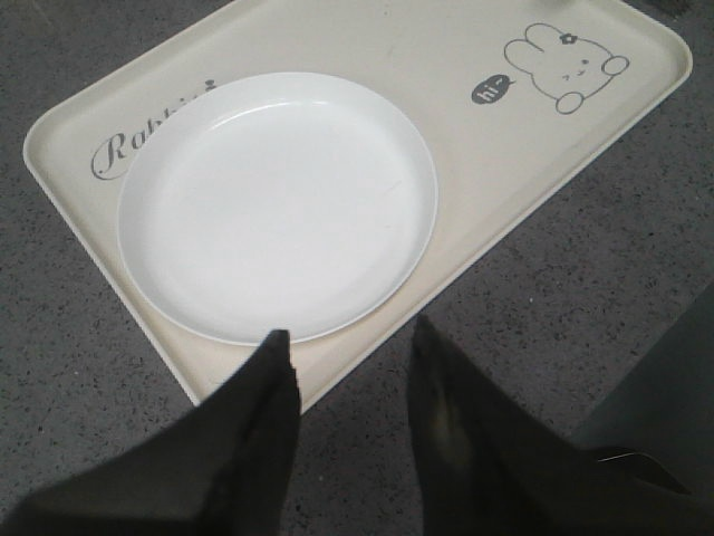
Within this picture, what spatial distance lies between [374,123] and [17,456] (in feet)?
0.879

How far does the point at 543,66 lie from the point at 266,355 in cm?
33.8

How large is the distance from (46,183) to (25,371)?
0.378ft

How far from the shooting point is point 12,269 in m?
0.329

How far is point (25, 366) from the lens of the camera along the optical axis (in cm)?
29.9

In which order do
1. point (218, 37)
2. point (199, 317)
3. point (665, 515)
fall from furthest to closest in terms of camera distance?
point (218, 37)
point (199, 317)
point (665, 515)

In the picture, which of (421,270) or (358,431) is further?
(421,270)

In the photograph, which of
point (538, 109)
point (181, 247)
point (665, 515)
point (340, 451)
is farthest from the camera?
point (538, 109)

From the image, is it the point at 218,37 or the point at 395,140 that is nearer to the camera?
the point at 395,140

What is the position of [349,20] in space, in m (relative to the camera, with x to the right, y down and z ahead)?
(-0.006, -0.165, 0.409)

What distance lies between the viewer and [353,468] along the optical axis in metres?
0.263

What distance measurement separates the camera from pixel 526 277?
1.000 ft

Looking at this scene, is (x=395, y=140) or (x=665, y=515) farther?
(x=395, y=140)

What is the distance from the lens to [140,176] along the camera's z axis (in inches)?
13.12

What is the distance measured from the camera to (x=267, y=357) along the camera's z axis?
101 millimetres

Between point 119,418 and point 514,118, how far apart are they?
289 millimetres

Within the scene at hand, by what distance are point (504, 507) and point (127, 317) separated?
28.2 cm

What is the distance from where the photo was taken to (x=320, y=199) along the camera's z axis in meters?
0.333

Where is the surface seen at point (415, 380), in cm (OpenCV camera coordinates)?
(1.2, 2.9, 11.5)

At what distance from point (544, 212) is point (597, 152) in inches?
1.99

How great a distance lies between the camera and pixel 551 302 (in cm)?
29.7

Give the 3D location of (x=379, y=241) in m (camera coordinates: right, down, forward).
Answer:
(0.013, -0.001, 0.316)

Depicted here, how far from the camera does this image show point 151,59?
1.289ft
